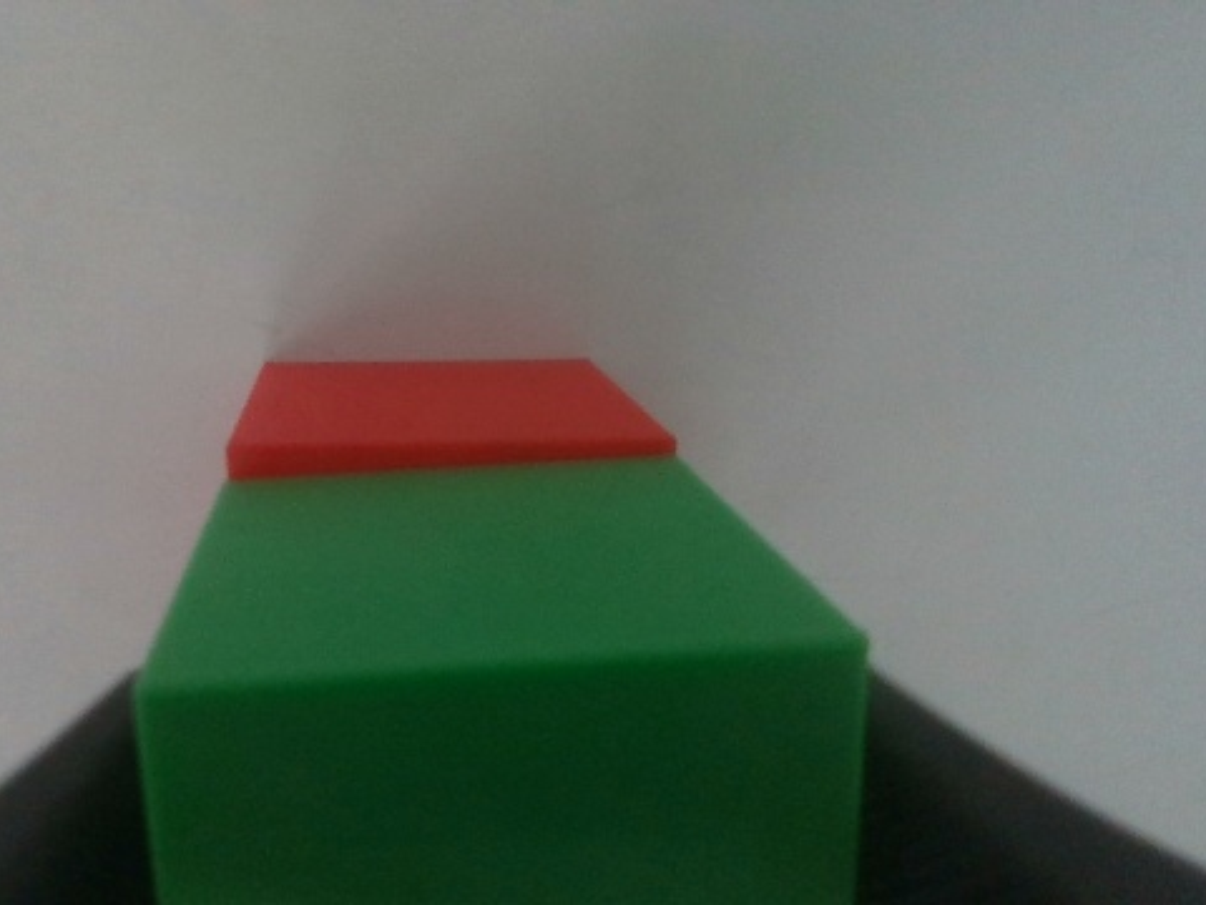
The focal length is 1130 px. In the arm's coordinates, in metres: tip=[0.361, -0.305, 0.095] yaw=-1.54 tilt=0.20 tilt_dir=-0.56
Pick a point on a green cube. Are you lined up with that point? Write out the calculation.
Green cube: pixel (498, 687)
Spot straight below the gripper: (453, 579)
Error right in the picture ≈ -0.005 m (as if seen from straight overhead; perspective puts the point's pixel right of the landing spot)
Error up in the picture ≈ 0.020 m (as if seen from straight overhead; perspective puts the point's pixel below the landing spot)
Picture right, in the arm's axes = (cos(yaw), sin(yaw)) = (cos(-1.54), sin(-1.54)) = (0.031, -1.000)
Picture up, in the arm's axes = (-sin(yaw), cos(yaw)) = (1.000, 0.031)
Move = error right × picture right + error up × picture up = -0.005 × (0.031, -1.000) + 0.020 × (1.000, 0.031) = (0.020, 0.006) m
Target = tip + move = (0.361, -0.305) + (0.020, 0.006) = (0.381, -0.299) m
Distance to move = √(0.020² + 0.006²) = 0.021 m
Lined up (within 0.02 m)? 0.021 ≥ 0.02, so no
